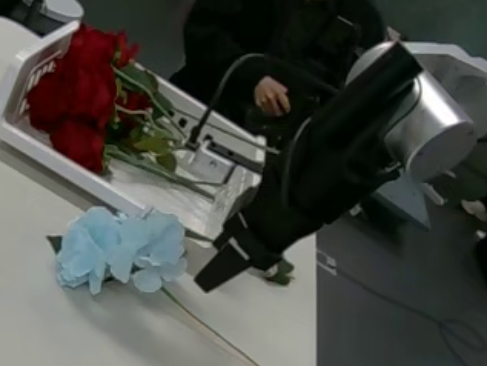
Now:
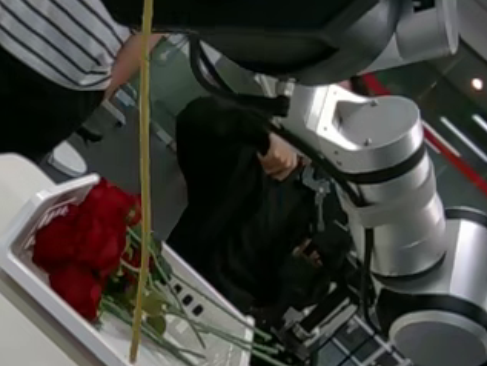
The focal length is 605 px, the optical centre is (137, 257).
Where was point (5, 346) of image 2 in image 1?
[19, 214]
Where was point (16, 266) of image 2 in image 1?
[13, 134]
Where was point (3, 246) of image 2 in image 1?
out of view
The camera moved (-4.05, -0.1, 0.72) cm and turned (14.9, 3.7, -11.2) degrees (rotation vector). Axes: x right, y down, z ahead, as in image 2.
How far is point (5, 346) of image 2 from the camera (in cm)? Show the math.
Same point in image 1: (19, 214)
Lens distortion: small
Without the rotation = (19, 214) rotated by (-14.9, -3.7, 11.2) degrees = (-28, 345)
Disparity in x = -28 - 5 = -33 px
Pixels from centre = -28 - 137 = -165 px
Depth = (focal length * move right - pixels from centre * move ahead) / disparity = (605 * (-4.05) - (-165) * 0.72) / (-33) = (-2450.25 - (-118.8)) / (-33) = -2331.45 / (-33) = 70.6 cm
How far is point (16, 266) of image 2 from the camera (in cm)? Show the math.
Same point in image 1: (13, 134)
Lens distortion: small
Without the rotation = (13, 134) rotated by (-14.9, -3.7, 11.2) degrees = (-14, 266)
Disparity in x = -14 - 16 = -30 px
Pixels from centre = -14 - 137 = -151 px
Depth = (focal length * move right - pixels from centre * move ahead) / disparity = (605 * (-4.05) - (-151) * 0.72) / (-30) = (-2450.25 - (-108.72)) / (-30) = -2341.53 / (-30) = 78.1 cm
